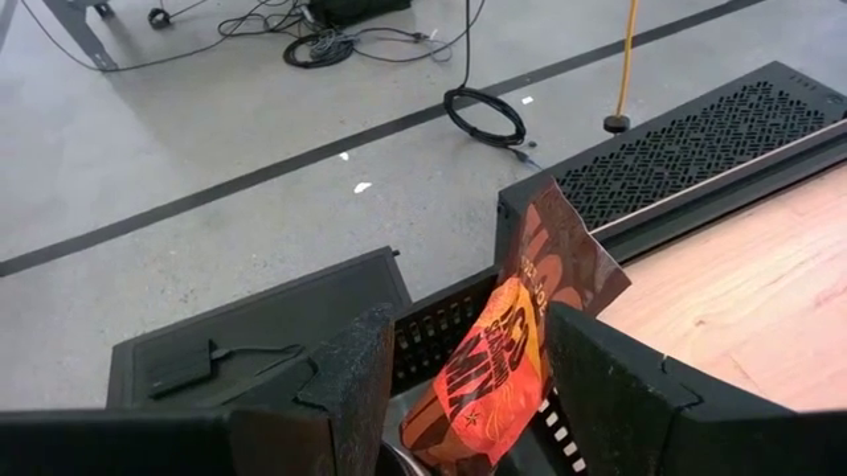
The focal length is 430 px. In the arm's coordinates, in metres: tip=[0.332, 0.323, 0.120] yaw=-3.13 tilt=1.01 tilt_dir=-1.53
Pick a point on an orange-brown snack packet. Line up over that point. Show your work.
Orange-brown snack packet: pixel (495, 351)
Spot straight below the gripper: (462, 398)
Gap right in the picture ≈ 0.013 m
Gap up in the picture ≈ 0.017 m
Picture right, in the arm's axes = (cos(yaw), sin(yaw)) = (cos(-3.13), sin(-3.13)) = (-1.000, -0.012)
Picture up, in the arm's axes = (-sin(yaw), cos(yaw)) = (0.012, -1.000)
Move = gap right · picture right + gap up · picture up = 0.013 · (-1.000, -0.012) + 0.017 · (0.012, -1.000) = (-0.013, -0.017) m
New position = tip + move = (0.332, 0.323) + (-0.013, -0.017) = (0.319, 0.306) m
Length of the move = √((-0.013)² + (-0.017)²) = 0.021 m
Lined up to begin with (within 0.02 m)? 0.021 ≥ 0.02, so no
